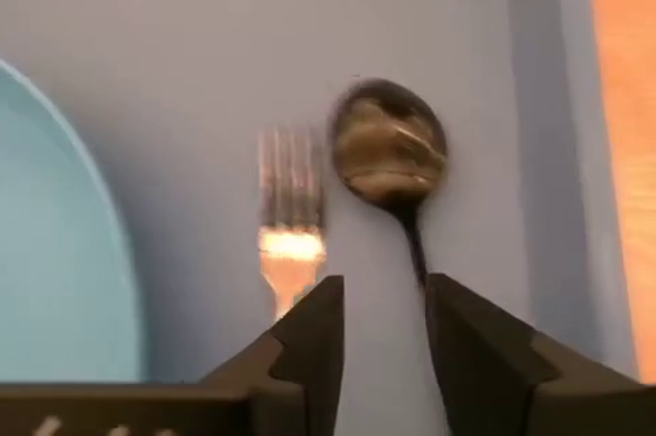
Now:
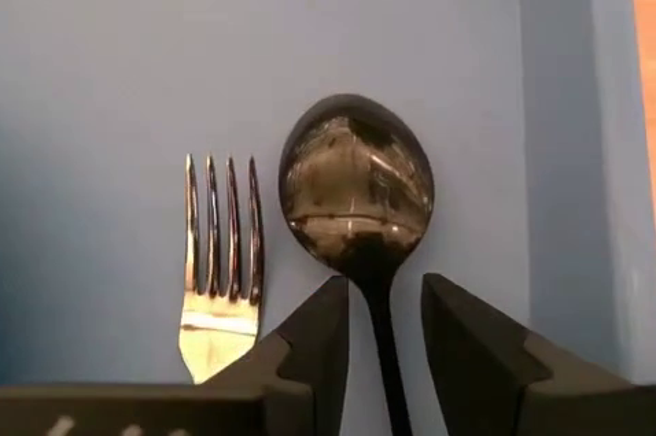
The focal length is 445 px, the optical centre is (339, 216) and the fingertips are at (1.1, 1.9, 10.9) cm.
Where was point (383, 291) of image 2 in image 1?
[412, 218]
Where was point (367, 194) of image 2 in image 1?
[396, 155]
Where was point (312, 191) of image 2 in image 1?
[354, 155]
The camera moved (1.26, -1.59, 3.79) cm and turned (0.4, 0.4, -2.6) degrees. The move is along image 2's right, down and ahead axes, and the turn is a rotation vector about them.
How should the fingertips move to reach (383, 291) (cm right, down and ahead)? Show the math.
Same point in image 1: (412, 218)
Lens distortion: small
Without the rotation = (412, 218) rotated by (-0.4, -0.4, 2.6) degrees = (409, 224)
Shift in y = 224 − 291 = -67 px
Pixels from centre = 224 − 216 = 8 px
Depth = (focal length × move down − pixels from centre × move ahead) / shift = (445 × (-1.59) − 8 × 3.79) / (-67) = (-707.55 − 30.32) / (-67) = -737.87 / (-67) = 11.0 cm
Right of the camera = (x − centre x) × depth / focal length = (383 − 339) × 11.0 / 445 = 1.1 cm
Down from the camera = (y − centre y) × depth / focal length = (291 − 216) × 11.0 / 445 = 1.9 cm
Offset = (right, down, depth) − fingertips = (1.1, 1.9, 11.0) − (1.1, 1.9, 10.9) = (0.0, 0.0, 0.1) cm
Is that point where the fingertips would close? yes
